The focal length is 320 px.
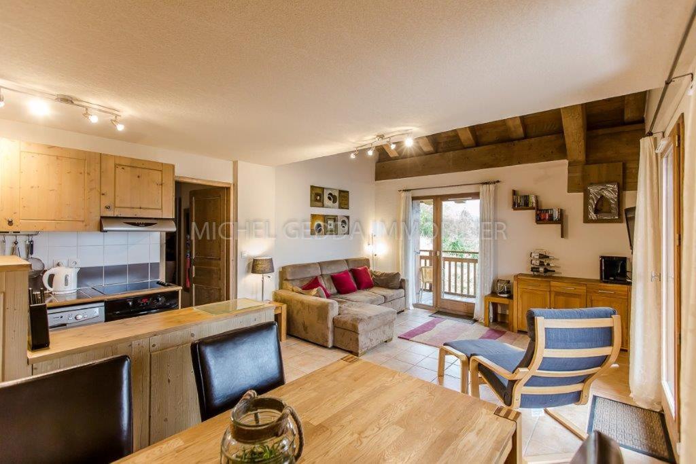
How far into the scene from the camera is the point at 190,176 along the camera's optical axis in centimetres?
389

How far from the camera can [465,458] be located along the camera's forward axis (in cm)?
99

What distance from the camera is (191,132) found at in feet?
9.98

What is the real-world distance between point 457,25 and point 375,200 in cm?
535

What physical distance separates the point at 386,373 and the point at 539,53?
71.9 inches

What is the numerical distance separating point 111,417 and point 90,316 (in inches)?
80.8

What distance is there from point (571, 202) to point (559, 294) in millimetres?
1372

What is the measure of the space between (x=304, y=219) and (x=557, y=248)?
3889 mm

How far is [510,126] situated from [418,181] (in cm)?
189

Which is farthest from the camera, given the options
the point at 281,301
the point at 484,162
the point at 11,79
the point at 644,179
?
the point at 484,162

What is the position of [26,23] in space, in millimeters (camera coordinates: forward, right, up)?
(1419, -1428, 928)

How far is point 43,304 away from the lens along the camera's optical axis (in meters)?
1.48

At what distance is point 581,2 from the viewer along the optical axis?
4.24 ft

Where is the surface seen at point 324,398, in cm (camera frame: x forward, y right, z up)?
(134, -10, -70)

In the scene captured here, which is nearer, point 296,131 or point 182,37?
point 182,37

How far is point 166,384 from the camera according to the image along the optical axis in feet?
6.10

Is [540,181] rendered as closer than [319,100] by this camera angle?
No

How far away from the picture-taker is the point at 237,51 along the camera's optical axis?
167 centimetres

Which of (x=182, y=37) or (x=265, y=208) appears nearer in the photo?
(x=182, y=37)

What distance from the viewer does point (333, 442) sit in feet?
3.48

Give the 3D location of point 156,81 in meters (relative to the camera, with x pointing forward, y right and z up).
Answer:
(2.00, -1.20, 0.94)

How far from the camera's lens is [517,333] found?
182 inches

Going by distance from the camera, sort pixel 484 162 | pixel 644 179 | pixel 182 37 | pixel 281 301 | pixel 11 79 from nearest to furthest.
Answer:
pixel 182 37, pixel 11 79, pixel 644 179, pixel 281 301, pixel 484 162
